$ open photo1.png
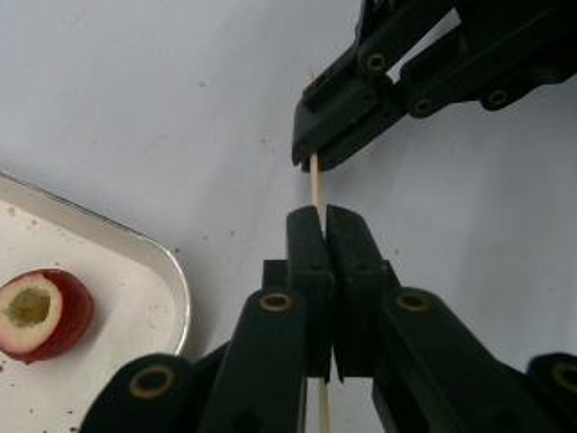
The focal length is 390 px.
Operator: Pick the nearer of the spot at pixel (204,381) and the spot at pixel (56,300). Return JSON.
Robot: {"value": "spot at pixel (204,381)"}
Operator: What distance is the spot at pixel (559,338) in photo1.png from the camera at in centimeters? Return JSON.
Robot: {"value_cm": 14.8}
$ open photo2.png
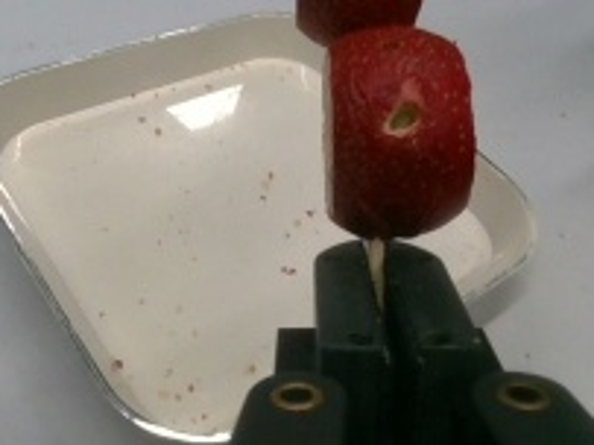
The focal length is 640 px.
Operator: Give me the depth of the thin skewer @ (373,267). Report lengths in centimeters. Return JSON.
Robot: {"value_cm": 9.5}
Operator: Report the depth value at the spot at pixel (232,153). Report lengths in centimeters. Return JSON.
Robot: {"value_cm": 23.1}
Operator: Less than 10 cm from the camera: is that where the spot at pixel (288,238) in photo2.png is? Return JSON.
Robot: {"value": false}
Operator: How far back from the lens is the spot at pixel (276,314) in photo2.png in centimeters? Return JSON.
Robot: {"value_cm": 18.9}
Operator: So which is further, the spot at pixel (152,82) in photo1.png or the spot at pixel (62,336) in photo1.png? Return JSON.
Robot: {"value": "spot at pixel (152,82) in photo1.png"}
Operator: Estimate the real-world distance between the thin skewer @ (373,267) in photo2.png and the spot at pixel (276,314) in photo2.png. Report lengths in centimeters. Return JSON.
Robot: {"value_cm": 9.8}
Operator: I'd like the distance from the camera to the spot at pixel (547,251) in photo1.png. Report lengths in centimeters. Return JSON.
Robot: {"value_cm": 16.0}
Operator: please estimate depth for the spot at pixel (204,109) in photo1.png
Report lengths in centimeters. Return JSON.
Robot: {"value_cm": 18.2}
